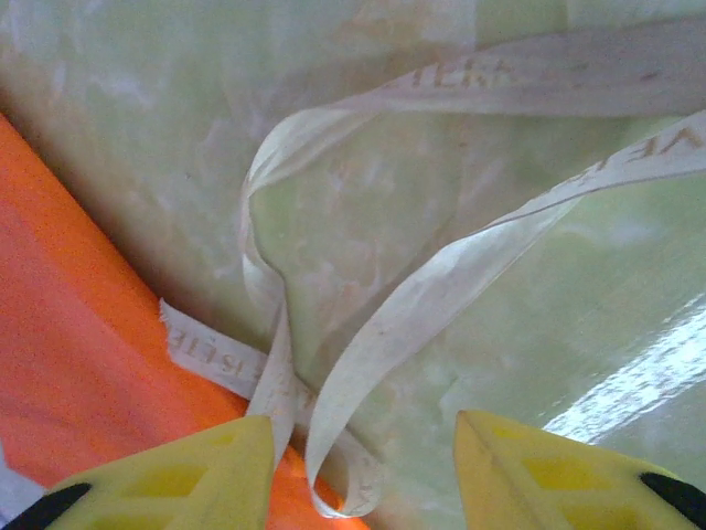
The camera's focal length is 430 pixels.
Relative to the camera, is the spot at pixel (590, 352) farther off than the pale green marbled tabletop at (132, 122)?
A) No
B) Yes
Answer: A
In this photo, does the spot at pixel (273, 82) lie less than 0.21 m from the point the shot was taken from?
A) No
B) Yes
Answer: B
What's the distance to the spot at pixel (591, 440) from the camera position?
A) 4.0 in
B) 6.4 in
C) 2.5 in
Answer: B
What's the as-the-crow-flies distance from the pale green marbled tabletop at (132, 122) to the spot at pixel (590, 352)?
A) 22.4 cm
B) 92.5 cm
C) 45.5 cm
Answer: A
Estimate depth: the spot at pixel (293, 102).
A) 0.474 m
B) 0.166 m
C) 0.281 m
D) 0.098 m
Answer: B
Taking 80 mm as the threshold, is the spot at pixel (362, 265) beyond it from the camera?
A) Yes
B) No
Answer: A
